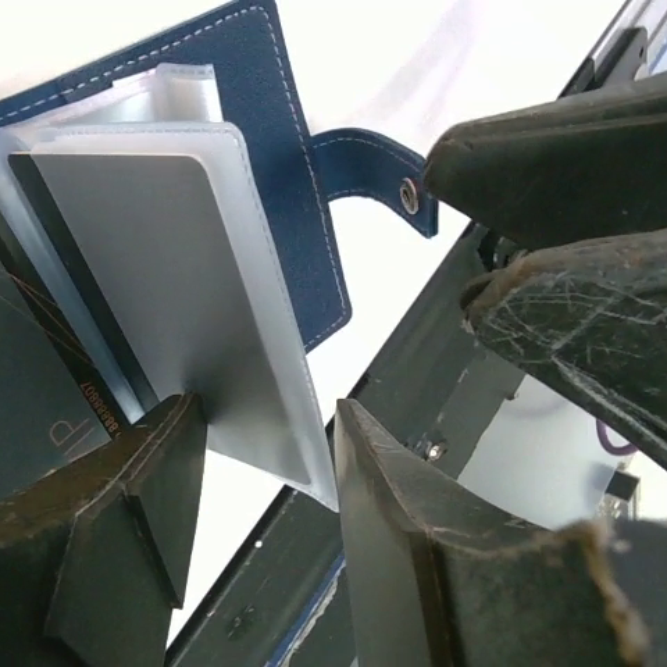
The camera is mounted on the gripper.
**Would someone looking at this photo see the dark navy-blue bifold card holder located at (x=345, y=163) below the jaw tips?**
No

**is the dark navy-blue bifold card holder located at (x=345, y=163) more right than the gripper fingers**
Yes

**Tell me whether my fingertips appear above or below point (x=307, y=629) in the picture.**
Above

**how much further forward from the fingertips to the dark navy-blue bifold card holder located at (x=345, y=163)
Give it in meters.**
0.083 meters

